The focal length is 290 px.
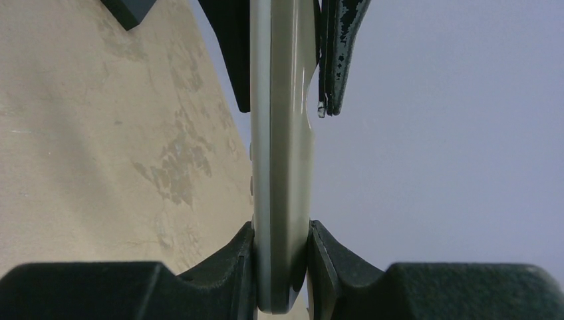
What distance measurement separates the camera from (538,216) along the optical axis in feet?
2.024

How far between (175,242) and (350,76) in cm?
47.7

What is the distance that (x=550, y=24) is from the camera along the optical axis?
0.518 metres

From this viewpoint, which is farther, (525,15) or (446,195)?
(446,195)

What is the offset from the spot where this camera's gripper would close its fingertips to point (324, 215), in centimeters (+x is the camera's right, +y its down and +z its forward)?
(9.7, 10.5, 58.8)

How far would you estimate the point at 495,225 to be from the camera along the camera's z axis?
644mm

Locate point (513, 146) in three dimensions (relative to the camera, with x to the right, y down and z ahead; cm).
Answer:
(46.8, -3.7, 59.0)

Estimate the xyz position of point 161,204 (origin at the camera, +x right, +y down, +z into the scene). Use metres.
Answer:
(-0.170, 0.054, 0.388)

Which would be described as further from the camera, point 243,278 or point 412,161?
point 412,161

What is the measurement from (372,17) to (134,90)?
0.472m

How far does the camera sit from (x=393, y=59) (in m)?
0.600

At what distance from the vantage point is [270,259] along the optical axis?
3.94 inches

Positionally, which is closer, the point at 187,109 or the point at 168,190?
the point at 168,190

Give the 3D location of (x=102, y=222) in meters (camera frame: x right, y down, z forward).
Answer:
(-0.195, 0.061, 0.302)

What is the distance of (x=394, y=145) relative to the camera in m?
0.650

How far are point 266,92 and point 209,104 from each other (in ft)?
1.746

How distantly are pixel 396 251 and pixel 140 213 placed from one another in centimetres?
60.7

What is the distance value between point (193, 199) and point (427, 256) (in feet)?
1.897

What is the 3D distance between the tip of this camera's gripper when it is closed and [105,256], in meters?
0.246

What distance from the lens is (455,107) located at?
1.958 feet

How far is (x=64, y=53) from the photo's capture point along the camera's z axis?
311mm

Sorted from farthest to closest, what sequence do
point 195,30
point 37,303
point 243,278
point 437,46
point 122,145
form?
point 195,30, point 437,46, point 122,145, point 243,278, point 37,303

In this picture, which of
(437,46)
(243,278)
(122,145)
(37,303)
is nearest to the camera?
(37,303)

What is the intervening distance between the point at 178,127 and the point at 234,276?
17.28 inches

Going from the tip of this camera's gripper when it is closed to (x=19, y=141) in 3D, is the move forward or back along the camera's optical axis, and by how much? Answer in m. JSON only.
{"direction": "forward", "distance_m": 0.102}

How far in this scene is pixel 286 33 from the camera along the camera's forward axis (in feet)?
0.265

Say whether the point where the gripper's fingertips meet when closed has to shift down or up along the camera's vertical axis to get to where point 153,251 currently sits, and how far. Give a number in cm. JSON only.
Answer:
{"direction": "down", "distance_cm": 8.2}
